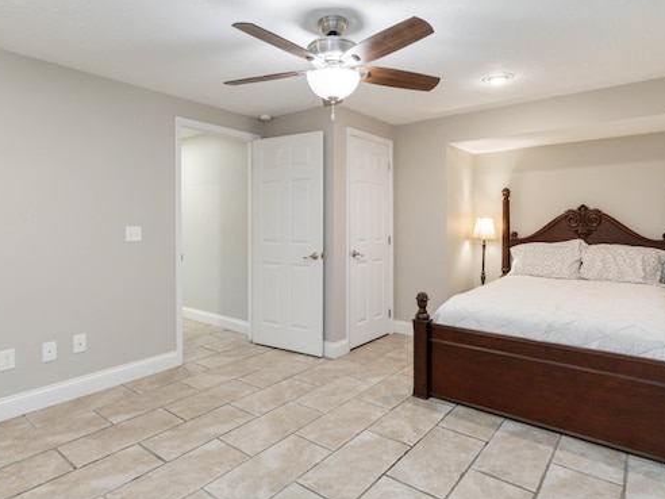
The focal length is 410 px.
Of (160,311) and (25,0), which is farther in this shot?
(160,311)

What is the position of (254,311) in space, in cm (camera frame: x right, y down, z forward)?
(-81, 64, 429)

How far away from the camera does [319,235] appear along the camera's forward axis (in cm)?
384

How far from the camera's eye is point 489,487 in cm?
199

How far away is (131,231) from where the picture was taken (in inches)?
130

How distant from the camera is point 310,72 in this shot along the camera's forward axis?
211 centimetres

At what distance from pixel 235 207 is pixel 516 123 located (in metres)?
3.02

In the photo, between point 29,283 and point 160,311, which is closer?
point 29,283

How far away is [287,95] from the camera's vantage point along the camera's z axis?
3488mm

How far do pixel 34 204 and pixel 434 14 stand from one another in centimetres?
278

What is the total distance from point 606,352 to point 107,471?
273cm

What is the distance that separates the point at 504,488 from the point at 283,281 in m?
2.59

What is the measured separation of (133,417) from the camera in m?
2.69

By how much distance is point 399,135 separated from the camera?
4.61 metres

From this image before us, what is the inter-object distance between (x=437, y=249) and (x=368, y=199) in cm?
92

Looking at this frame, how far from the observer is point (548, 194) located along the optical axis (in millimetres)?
4443

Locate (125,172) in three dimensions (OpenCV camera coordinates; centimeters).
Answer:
(-164, -61, 323)

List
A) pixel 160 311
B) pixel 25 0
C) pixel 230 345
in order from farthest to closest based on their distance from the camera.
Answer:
pixel 230 345 → pixel 160 311 → pixel 25 0

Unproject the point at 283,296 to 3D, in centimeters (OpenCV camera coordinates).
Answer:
(-49, 46, 408)

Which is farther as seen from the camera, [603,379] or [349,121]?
[349,121]

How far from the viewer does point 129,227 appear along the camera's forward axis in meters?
3.28

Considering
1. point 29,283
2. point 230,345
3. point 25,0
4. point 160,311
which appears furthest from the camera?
point 230,345

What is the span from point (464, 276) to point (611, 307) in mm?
2088
